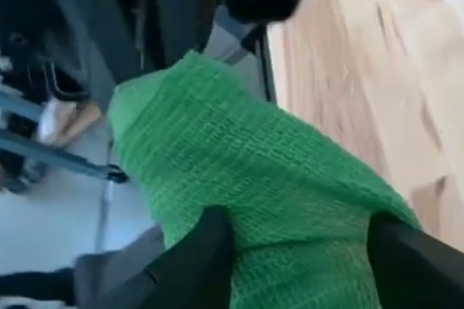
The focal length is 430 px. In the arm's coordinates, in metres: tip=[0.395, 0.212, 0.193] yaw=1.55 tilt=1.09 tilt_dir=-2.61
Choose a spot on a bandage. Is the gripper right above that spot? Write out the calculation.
Bandage: at (262, 209)
Where the gripper would land: (309, 231)
Error right in the picture ≈ -0.003 m
Error up in the picture ≈ 0.003 m
Picture right, in the arm's axes = (cos(yaw), sin(yaw)) = (cos(1.55), sin(1.55)) = (0.021, 1.000)
Picture up, in the arm's axes = (-sin(yaw), cos(yaw)) = (-1.000, 0.021)
Move = error right · picture right + error up · picture up = -0.003 · (0.021, 1.000) + 0.003 · (-1.000, 0.021) = (-0.003, -0.003) m
Target = tip + move = (0.395, 0.212) + (-0.003, -0.003) = (0.392, 0.209) m
Distance to move = √((-0.003)² + (-0.003)²) = 0.004 m
Lined up (within 0.02 m)? 0.004 < 0.02, so yes
